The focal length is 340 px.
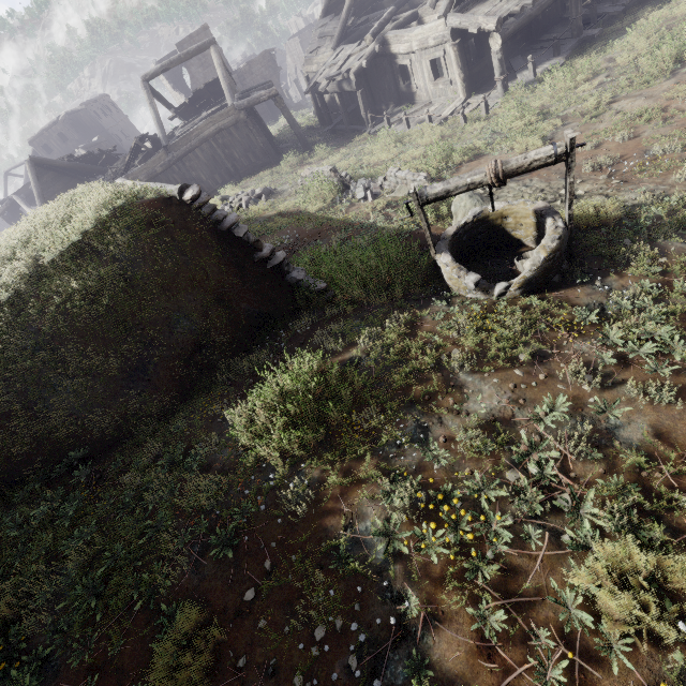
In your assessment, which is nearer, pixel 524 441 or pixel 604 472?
pixel 604 472

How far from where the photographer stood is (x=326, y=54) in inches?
853

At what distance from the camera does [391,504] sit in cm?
366

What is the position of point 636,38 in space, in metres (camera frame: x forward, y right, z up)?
(12.42, 10.62, 11.04)

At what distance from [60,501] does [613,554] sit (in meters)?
6.39

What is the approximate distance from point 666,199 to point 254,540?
335 inches

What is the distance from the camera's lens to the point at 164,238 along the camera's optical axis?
5703mm

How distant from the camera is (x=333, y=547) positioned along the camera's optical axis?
11.5 ft

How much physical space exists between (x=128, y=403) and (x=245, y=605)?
3746mm

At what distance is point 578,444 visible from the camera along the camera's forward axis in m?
3.55

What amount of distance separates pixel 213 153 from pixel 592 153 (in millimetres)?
18882

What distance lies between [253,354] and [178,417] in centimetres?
158

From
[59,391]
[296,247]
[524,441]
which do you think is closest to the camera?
[524,441]

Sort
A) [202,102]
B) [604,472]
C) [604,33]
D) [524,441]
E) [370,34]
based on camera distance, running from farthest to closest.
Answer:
[202,102] > [370,34] > [604,33] > [524,441] > [604,472]

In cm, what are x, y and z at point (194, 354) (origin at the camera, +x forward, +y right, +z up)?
(593, -257, -19)

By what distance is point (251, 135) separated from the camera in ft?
64.5

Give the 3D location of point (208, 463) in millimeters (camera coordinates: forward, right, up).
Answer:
(4742, -1860, -1667)

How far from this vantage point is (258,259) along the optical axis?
20.9ft

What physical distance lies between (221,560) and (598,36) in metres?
23.2

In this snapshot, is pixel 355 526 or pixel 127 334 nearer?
pixel 355 526

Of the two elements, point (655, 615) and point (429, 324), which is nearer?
point (655, 615)

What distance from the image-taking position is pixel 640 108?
29.2ft

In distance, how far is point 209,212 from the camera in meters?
5.92
